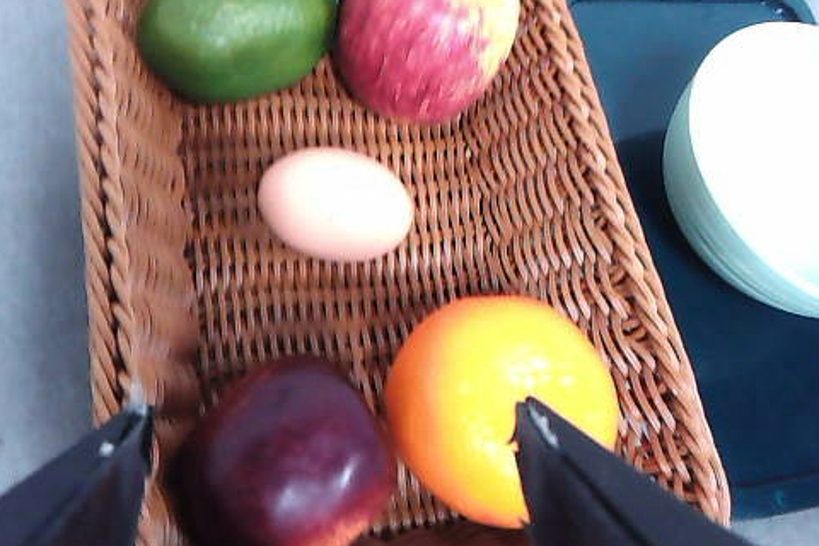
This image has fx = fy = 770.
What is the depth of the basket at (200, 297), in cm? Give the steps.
Real span ≈ 19.8 cm
Edges: (87, 266), (640, 230)
Apparent span = √((640 − 87)² + (266 − 230)²) = 554 px
Distance = focal length × real span ÷ apparent span = 770 × 19.8 ÷ 554 = 27.5 cm
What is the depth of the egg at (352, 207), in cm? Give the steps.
Real span ≈ 5.9 cm
Edges: (260, 189), (412, 220)
Apparent span = √((412 − 260)² + (220 − 189)²) = 155 px
Distance = focal length × real span ÷ apparent span = 770 × 5.9 ÷ 155 = 29.3 cm
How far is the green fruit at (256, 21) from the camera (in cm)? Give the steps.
Real span ≈ 7.8 cm
Edges: (140, 46), (332, 5)
Apparent span = √((332 − 140)² + (46 − 5)²) = 196 px
Distance = focal length × real span ÷ apparent span = 770 × 7.8 ÷ 196 = 30.6 cm
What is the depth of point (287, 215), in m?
0.289
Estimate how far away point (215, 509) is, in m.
0.230
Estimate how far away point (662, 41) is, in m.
0.413
